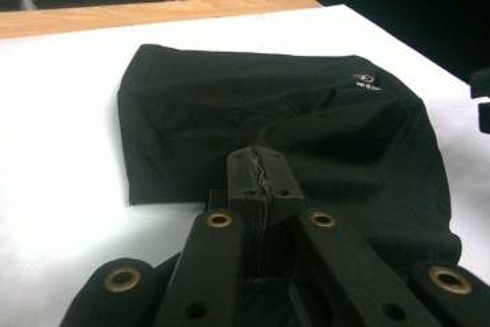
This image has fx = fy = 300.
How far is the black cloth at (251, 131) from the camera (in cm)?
26.6
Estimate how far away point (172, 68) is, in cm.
30.8
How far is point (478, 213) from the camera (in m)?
0.265
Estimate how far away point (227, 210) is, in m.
0.079
